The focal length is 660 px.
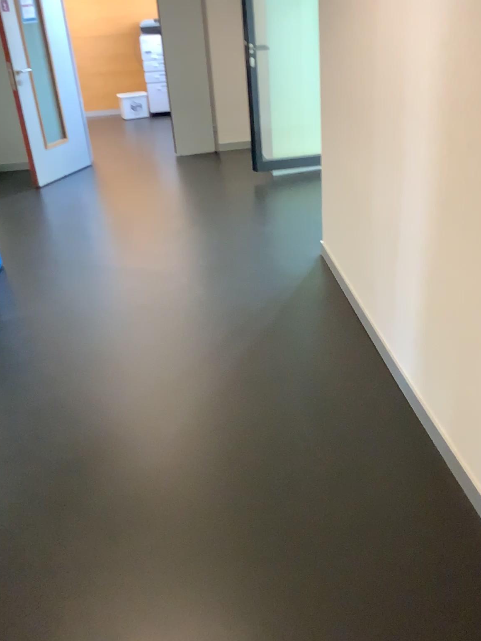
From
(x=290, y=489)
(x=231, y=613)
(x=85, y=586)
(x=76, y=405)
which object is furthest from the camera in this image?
(x=76, y=405)

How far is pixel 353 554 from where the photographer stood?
195 cm

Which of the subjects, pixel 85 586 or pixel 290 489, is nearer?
pixel 85 586

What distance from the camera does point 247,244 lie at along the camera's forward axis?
439 cm

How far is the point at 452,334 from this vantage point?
2112mm

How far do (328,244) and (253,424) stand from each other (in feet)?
5.24

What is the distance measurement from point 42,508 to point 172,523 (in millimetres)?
470

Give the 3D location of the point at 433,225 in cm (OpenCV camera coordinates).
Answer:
(64, -32, 219)

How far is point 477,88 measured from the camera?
177cm

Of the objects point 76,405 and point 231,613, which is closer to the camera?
point 231,613

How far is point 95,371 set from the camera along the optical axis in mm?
3056

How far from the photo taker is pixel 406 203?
2443 millimetres

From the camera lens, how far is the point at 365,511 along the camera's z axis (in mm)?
2106

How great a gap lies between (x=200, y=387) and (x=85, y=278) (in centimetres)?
157

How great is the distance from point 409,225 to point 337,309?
1037mm

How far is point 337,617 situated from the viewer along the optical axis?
175 cm

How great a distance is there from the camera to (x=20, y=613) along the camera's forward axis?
185 centimetres

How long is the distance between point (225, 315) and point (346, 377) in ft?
2.85

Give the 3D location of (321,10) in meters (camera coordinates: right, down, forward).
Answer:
(0.43, -1.63, 3.52)

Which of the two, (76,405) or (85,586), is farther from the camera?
(76,405)

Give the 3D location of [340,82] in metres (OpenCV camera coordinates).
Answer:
(0.49, -1.16, 3.25)

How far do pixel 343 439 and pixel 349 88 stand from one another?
1.64 metres

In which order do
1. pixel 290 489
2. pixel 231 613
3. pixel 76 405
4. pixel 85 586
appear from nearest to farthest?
pixel 231 613 < pixel 85 586 < pixel 290 489 < pixel 76 405
